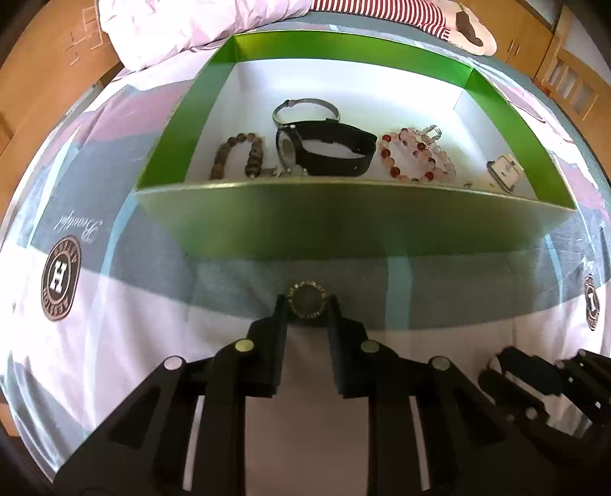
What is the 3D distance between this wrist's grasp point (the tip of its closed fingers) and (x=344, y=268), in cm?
3.0

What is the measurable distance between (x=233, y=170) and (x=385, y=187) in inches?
4.78

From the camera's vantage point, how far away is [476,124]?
188 mm

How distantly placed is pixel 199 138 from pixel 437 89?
0.848 ft

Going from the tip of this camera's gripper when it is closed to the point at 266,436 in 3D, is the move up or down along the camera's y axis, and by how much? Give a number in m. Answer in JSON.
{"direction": "down", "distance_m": 0.068}

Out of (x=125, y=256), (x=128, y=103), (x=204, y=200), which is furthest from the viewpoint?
(x=128, y=103)

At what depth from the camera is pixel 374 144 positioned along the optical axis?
157mm

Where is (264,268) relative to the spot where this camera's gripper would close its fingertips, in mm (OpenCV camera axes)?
(-23, -20, 1)

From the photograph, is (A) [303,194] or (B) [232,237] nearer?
(A) [303,194]

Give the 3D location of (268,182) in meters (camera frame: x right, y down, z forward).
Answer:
(-0.011, -0.019, 0.071)

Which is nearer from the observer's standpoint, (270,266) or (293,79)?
(270,266)

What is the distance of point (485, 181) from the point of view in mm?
108

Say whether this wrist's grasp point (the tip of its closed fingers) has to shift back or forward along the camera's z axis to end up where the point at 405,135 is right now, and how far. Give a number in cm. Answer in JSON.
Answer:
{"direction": "forward", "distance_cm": 4.2}

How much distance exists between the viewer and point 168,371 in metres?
0.061

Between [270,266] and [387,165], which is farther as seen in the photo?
[387,165]

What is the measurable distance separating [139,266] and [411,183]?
0.161m

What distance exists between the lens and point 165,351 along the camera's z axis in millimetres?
107

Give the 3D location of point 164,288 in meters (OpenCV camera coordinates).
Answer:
(-0.086, 0.028, 0.123)

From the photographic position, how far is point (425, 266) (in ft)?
0.438

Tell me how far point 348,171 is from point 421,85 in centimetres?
17.2

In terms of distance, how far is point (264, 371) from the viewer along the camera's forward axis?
0.229 ft

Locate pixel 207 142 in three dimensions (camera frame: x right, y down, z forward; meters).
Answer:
(-0.066, -0.067, 0.139)

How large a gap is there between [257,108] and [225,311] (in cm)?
18.2

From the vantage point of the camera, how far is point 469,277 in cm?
13.1

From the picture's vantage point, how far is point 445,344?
11.4cm

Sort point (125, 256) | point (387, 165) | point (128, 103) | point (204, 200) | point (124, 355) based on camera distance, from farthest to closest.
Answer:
point (128, 103) → point (387, 165) → point (125, 256) → point (124, 355) → point (204, 200)

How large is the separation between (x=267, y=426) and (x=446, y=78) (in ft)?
1.146
